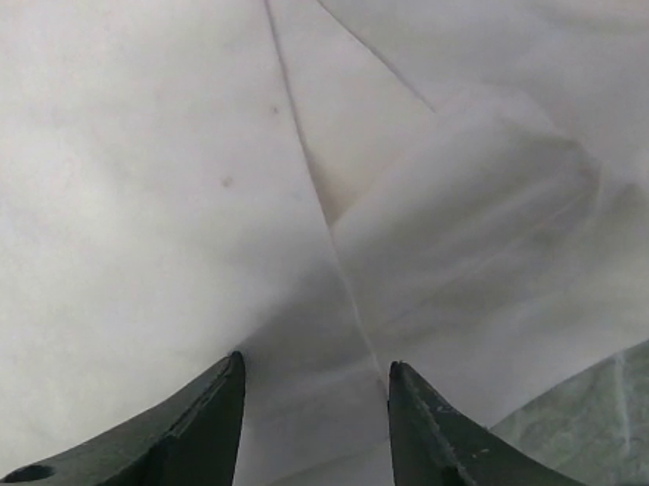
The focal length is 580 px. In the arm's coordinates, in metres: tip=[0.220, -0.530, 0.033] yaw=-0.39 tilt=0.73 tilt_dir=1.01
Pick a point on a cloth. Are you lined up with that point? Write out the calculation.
Cloth: pixel (329, 162)
Spot straight below the gripper: (310, 359)
Gap right in the image ≈ 0.005 m
Gap up in the image ≈ 0.054 m
Image right, in the arm's axes = (cos(yaw), sin(yaw)) = (cos(-0.39), sin(-0.39)) = (0.925, -0.380)
Image up, in the arm's axes = (-sin(yaw), cos(yaw)) = (0.380, 0.925)
Move = gap right × image right + gap up × image up = 0.005 × (0.925, -0.380) + 0.054 × (0.380, 0.925) = (0.025, 0.048) m
Target = tip + move = (0.220, -0.530) + (0.025, 0.048) = (0.245, -0.482) m
Distance to move = √(0.025² + 0.048²) = 0.054 m
Lined up (within 0.02 m)? 0.054 ≥ 0.02, so no
